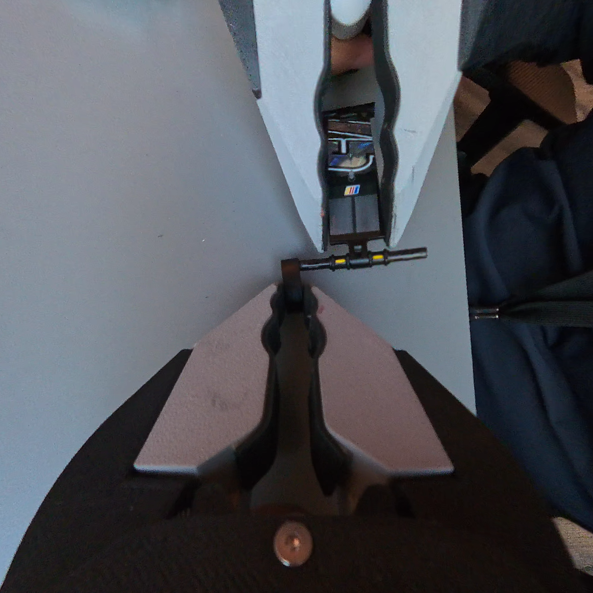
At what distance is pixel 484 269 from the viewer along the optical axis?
24.6cm

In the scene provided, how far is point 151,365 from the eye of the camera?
12.4cm

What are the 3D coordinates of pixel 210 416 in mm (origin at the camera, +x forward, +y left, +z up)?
(73, 20, -28)

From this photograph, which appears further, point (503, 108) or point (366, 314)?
point (503, 108)

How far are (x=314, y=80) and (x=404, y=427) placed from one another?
121mm

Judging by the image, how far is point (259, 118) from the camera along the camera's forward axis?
0.182m

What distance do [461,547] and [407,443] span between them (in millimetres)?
21

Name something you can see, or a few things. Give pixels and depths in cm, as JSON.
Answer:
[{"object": "grey table", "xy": [79, 184], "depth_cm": 13.5}, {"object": "panel", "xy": [353, 184], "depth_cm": 15.1}]

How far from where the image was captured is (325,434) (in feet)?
0.226

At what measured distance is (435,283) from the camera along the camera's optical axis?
0.199 metres

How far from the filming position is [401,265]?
19.2cm

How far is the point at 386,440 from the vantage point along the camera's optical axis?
67 millimetres

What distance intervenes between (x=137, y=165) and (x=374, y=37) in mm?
108

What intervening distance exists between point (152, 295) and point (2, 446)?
68 mm

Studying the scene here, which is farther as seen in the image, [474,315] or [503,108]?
[503,108]

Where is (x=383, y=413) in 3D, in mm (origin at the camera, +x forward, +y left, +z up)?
(74, -21, -28)

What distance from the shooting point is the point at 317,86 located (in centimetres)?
12.3
